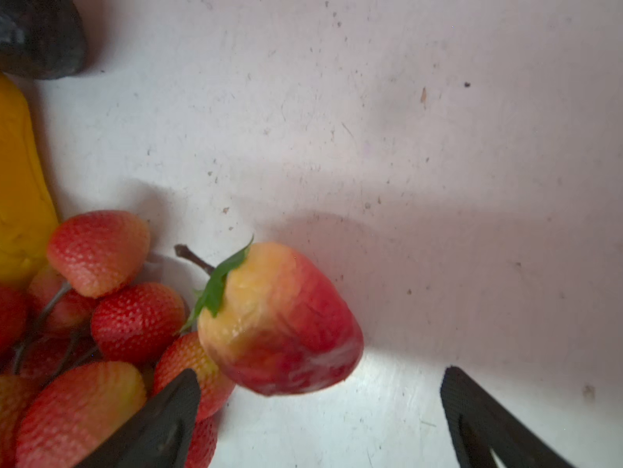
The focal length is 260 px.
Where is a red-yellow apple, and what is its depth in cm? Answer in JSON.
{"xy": [281, 320], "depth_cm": 9.5}
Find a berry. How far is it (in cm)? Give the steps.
Position in the image: (135, 320)
Edge pixels: (123, 288), (156, 356)
Span in the image = √((156 - 123)² + (356 - 288)²) = 76 px
Physical span ≈ 3.4 cm
Distance from the camera = focal length × physical span / span in the image = 260 × 3.4 / 76 = 11.6 cm
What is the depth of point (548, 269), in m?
0.121
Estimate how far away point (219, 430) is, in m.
0.149
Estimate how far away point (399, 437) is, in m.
0.135
